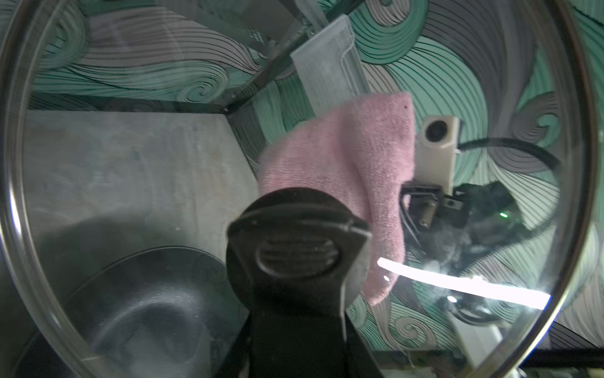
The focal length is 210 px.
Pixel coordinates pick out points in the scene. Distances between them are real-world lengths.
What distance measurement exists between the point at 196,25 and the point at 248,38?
0.099 meters

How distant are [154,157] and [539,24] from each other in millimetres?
847

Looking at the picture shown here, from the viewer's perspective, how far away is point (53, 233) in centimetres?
30.7

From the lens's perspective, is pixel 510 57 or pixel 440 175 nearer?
pixel 440 175

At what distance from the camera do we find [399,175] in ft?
0.612

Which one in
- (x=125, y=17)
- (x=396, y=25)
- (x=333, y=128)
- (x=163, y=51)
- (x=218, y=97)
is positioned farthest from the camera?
(x=218, y=97)

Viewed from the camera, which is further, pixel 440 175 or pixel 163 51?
pixel 163 51

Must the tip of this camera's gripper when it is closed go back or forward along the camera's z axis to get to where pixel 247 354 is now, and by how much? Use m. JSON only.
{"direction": "back", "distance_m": 0.027}

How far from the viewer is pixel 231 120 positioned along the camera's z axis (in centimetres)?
73.0

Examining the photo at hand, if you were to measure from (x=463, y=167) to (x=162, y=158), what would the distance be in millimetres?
750

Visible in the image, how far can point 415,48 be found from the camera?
1.735ft

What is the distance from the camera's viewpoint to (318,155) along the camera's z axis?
0.203m

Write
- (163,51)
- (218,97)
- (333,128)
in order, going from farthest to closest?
(218,97) → (163,51) → (333,128)

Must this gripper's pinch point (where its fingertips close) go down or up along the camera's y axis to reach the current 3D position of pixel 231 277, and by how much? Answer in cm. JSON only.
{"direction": "up", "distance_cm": 2.0}

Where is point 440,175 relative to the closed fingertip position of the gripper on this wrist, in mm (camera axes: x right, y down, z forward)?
(162, -68, 145)

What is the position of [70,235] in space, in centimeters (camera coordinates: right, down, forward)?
(-34.5, 6.0, 31.9)

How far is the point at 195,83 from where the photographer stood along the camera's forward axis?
1.788 feet

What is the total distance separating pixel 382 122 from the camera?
18.8 cm

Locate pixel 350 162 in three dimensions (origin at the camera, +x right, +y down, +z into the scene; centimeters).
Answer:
(4.8, -2.6, 19.7)

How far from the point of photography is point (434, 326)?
0.651 m

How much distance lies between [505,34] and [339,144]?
1.842 feet

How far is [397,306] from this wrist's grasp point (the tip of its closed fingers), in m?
0.730

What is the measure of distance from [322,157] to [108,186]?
1.335 feet

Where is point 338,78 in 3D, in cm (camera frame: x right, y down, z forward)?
(11.1, -29.5, 58.6)

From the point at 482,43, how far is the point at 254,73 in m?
0.573

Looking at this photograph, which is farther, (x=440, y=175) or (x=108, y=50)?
(x=108, y=50)

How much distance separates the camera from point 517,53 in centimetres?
45.9
